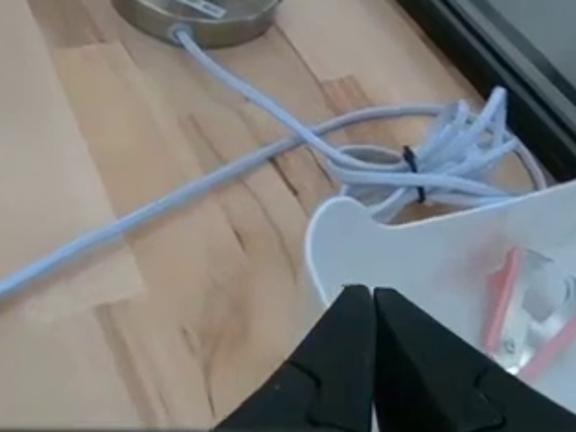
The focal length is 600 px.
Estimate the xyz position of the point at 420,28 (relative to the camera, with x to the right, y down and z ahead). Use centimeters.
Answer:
(8.7, -12.2, 38.5)

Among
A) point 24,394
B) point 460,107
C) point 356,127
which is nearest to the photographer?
point 24,394

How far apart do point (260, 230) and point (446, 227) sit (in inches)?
3.29

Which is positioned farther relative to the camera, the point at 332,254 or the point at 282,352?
the point at 282,352

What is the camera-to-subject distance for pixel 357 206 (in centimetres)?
18.4

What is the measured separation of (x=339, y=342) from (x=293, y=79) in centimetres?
26.8

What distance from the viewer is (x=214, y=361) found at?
22.6cm

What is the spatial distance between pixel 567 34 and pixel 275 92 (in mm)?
2173

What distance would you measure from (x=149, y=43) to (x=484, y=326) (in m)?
0.225

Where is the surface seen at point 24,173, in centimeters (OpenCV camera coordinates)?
(-11.2, -1.8, 26.0)

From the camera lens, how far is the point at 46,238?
24.4 cm

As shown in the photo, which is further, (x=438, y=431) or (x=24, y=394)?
(x=24, y=394)

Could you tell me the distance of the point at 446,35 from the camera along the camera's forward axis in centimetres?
36.9

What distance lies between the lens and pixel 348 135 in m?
0.312

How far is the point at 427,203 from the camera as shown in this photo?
0.260 m

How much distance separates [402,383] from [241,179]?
21.1 centimetres

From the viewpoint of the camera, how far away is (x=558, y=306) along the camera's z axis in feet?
0.797

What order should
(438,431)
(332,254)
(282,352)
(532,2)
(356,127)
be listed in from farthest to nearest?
(532,2) > (356,127) > (282,352) > (332,254) > (438,431)

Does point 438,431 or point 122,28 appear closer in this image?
point 438,431

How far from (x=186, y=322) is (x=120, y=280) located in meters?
0.032

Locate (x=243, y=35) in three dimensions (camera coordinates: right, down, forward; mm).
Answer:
(-24, -101, 337)

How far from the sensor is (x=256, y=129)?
30.3 cm

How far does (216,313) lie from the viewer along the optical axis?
238 millimetres
